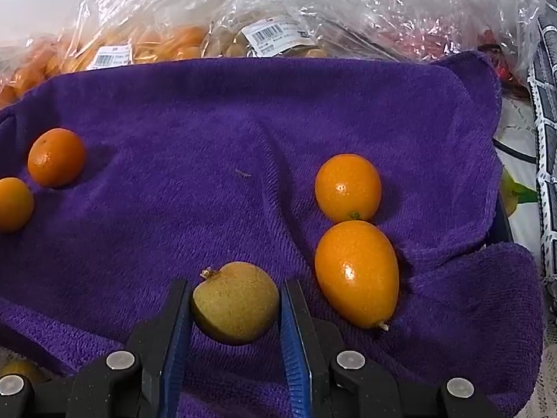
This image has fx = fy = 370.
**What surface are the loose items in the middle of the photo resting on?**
They are resting on a soft purple cloth.

**At what distance from the camera does the small yellow-brown fruit at 235,309 appear? Reply in plain English.**
Roughly 10.4 cm from the viewpoint.

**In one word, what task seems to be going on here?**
Grasping

**Would you mind estimating how wide the small yellow-brown fruit at 235,309 is? Reply in plain English.**
Around 2.7 cm, I'd say.

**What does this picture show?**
A gripper holds a small round brownish fruit above a purple cloth with several orange fruits on it, and there are clear plastic bags behind.

